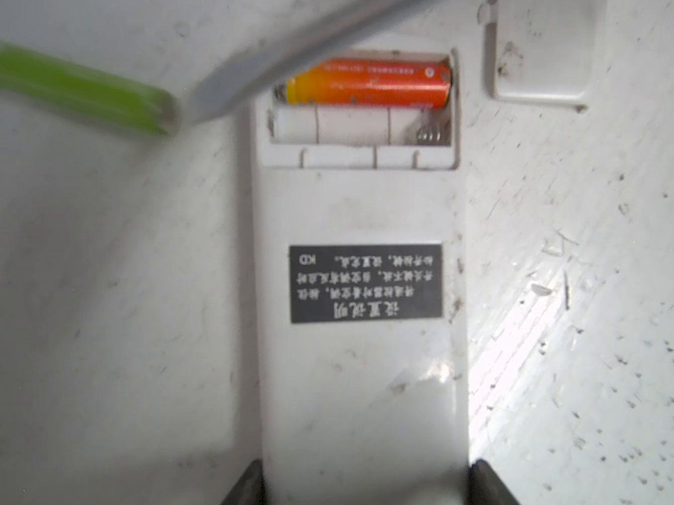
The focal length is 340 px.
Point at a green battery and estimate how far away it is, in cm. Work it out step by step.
Position in the image: (80, 89)
Edge pixels: (72, 111), (85, 67)
Size in pixels = sqrt((85 - 72)**2 + (111 - 67)**2) = 46 px
Real size ~ 1.1 cm
Distance = focal length * real size / size in pixels = 340 * 1.1 / 46 = 8.1 cm
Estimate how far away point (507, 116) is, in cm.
10.1
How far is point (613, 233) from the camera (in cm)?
10.6
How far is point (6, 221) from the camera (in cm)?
8.8
